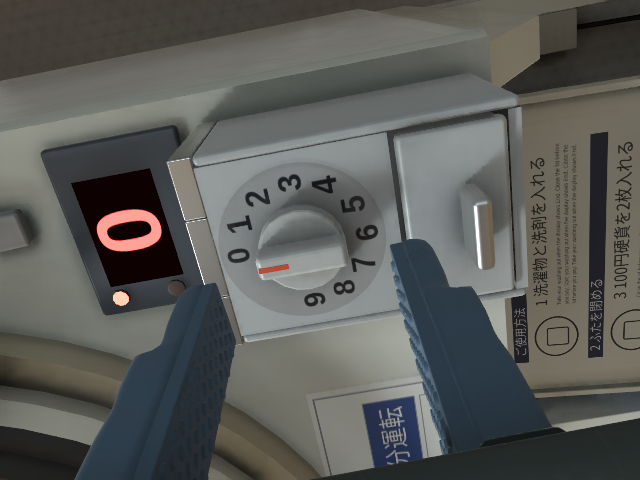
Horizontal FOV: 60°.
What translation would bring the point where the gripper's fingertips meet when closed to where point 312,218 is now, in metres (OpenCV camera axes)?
(0.000, -0.022, 0.024)

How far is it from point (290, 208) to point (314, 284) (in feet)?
0.09

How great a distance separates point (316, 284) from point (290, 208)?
0.03 metres

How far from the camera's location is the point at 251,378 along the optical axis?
10.93 inches

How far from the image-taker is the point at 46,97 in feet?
1.06

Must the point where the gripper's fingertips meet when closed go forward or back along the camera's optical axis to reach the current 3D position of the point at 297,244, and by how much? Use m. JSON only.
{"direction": "forward", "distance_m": 0.024}

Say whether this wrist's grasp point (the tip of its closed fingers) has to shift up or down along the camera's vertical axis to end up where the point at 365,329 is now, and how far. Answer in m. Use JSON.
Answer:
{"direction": "down", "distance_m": 0.028}

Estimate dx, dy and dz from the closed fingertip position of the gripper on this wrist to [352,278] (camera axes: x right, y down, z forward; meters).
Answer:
(0.014, -0.001, 0.041)

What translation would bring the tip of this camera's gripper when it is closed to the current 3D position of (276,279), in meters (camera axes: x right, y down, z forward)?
(-0.012, -0.002, 0.033)

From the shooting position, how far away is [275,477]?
0.942ft

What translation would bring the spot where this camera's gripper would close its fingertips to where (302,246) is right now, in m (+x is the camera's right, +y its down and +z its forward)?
(-0.003, -0.013, 0.022)

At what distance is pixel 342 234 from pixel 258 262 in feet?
0.09

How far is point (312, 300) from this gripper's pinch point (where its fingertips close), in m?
0.04

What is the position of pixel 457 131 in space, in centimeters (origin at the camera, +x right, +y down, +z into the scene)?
(4.2, -3.3, 17.0)

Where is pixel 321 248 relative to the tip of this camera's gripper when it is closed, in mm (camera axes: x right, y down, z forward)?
(3, -12, 19)

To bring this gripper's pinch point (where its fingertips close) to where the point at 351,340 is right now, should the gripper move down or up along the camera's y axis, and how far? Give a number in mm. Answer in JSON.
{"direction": "down", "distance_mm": 34}

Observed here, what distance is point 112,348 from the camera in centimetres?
26.9

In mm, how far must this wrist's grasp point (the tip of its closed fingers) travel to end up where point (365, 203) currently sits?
44

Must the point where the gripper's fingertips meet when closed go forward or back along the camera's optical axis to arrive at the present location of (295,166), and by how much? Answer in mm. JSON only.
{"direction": "forward", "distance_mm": 24}

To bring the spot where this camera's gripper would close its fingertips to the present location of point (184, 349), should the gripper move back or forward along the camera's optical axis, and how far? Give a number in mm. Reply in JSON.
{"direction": "back", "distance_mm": 31}
